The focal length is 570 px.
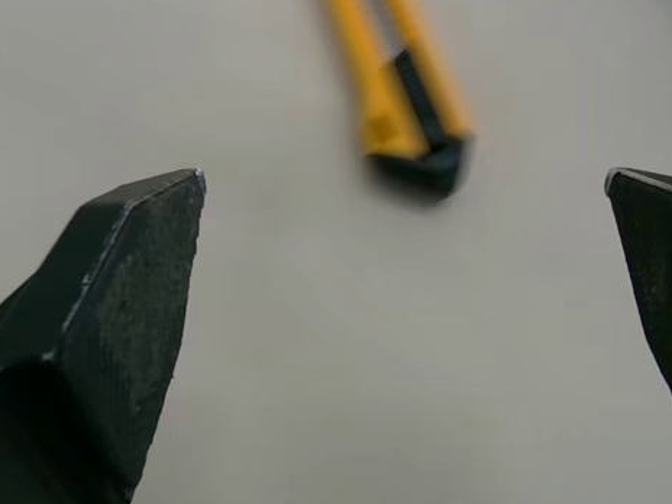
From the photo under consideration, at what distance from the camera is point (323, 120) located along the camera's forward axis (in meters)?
0.191

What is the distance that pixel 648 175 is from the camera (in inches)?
3.31

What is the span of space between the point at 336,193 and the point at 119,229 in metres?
0.116

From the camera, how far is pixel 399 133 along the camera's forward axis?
0.186 m

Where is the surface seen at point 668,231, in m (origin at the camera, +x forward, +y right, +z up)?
(0.076, 0.046, 0.003)

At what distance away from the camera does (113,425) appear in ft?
0.215

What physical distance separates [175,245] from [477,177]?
0.121 m

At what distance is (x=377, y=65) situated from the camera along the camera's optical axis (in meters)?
0.195

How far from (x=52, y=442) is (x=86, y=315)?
0.014m

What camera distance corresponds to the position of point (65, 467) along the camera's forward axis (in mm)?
64

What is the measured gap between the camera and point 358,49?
198 millimetres

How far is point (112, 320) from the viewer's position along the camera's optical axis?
65mm

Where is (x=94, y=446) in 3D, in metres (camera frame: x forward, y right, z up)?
(0.063, -0.026, -0.021)

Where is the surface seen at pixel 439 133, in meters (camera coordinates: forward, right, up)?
(0.185, 0.034, 0.039)

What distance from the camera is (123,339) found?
6.7 centimetres

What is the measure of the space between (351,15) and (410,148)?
5.9 centimetres
